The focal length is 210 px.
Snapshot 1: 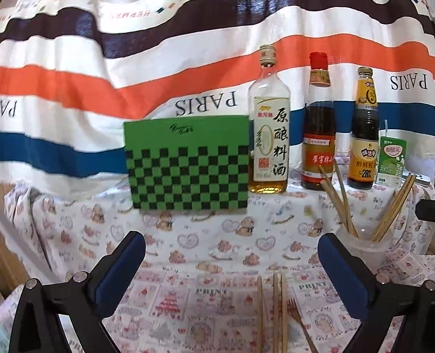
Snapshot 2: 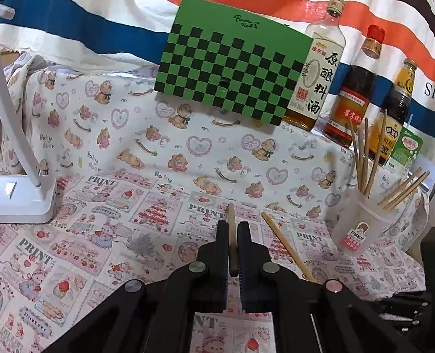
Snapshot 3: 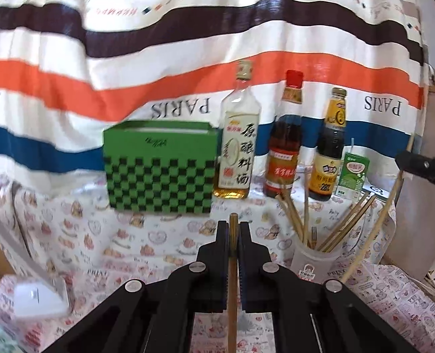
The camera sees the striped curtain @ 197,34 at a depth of 30 centimeters.
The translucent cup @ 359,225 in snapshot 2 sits 26 centimeters from the camera.
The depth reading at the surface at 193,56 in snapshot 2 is 22 centimeters.
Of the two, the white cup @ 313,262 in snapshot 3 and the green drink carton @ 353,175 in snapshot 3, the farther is the green drink carton.
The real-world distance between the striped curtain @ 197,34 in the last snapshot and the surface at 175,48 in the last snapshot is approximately 5 centimeters.
